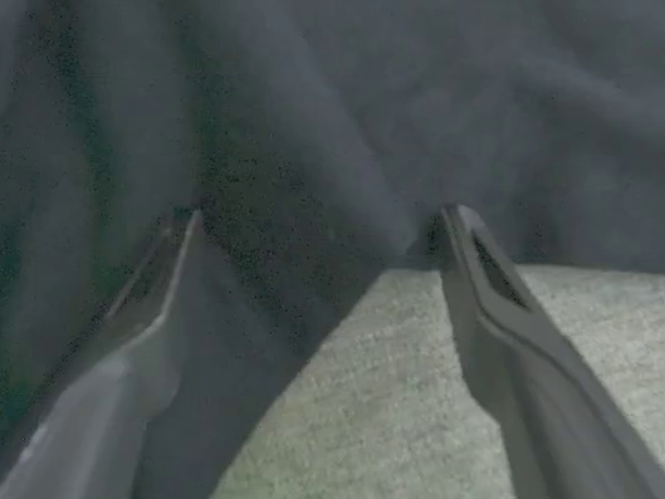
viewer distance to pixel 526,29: 12.8 cm.
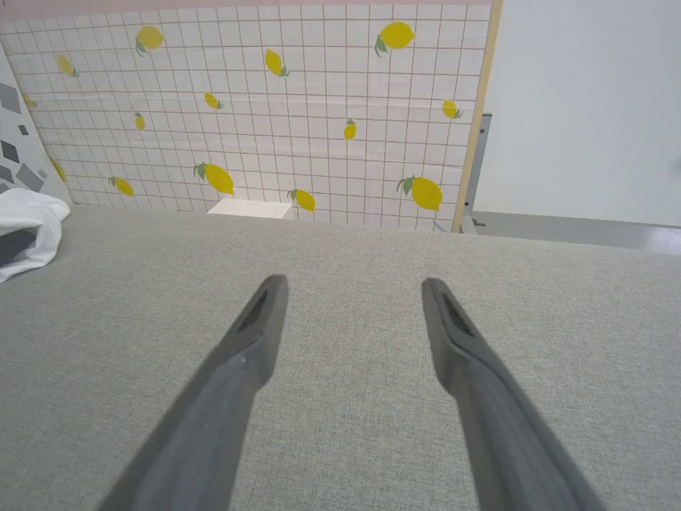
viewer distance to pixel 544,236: 106.7 cm.
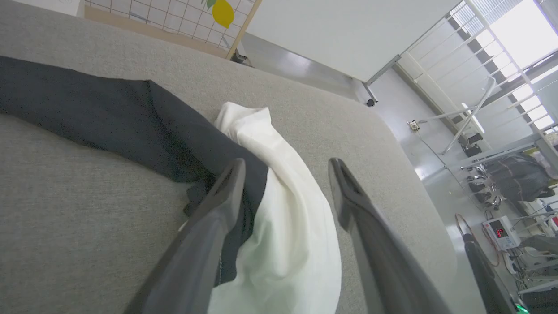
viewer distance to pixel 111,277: 13.7 cm.
